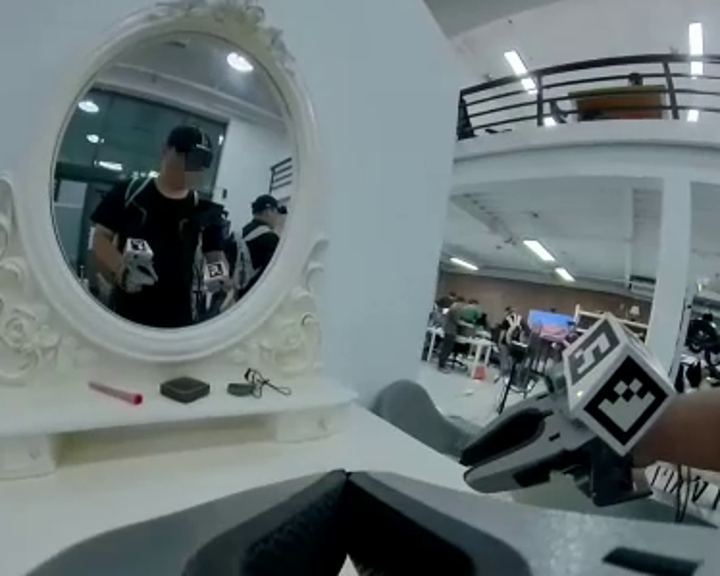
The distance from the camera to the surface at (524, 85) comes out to 273 cm.
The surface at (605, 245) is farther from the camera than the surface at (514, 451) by 357 cm.
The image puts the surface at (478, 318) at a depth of 547 cm.
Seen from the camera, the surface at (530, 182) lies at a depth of 263 cm.
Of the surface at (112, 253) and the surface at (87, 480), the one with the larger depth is the surface at (112, 253).
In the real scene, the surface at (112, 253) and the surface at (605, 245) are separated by 541 cm, point to point.
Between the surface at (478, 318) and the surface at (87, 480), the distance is 588 cm.
